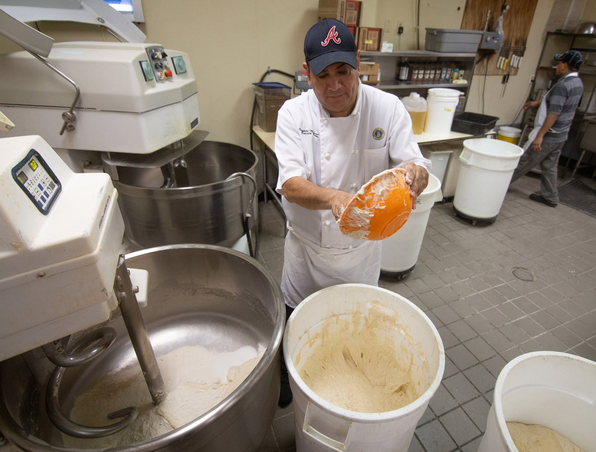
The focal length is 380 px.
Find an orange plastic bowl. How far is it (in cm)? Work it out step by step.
Location: (378, 207)
Edges: (348, 235), (405, 180)
Size in pixels = sqrt((405 - 348)^2 + (235 - 180)^2) = 79 px
Actual size ≈ 25.6 cm
Distance = focal length * actual size / size in pixels = 380 * 25.6 / 79 = 123.1 cm
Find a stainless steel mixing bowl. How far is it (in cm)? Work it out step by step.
Location: (190, 200)
Edges: (123, 217), (256, 176)
Size in pixels = sqrt((256 - 123)^2 + (217 - 176)^2) = 139 px
Actual size ≈ 74.7 cm
Distance = focal length * actual size / size in pixels = 380 * 74.7 / 139 = 204.2 cm
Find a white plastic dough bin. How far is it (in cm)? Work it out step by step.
Location: (409, 234)
Edges: (390, 273), (438, 179)
Size in pixels = sqrt((438 - 390)^2 + (273 - 179)^2) = 106 px
Actual size ≈ 67.2 cm
Distance = focal length * actual size / size in pixels = 380 * 67.2 / 106 = 240.9 cm
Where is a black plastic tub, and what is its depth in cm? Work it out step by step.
Location: (473, 123)
Edges: (451, 124), (496, 123)
Size in pixels = sqrt((496 - 451)^2 + (124 - 123)^2) = 45 px
Actual size ≈ 38.5 cm
Distance = focal length * actual size / size in pixels = 380 * 38.5 / 45 = 325.1 cm
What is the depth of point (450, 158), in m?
3.44
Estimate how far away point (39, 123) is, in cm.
169.3
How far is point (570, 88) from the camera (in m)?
3.27
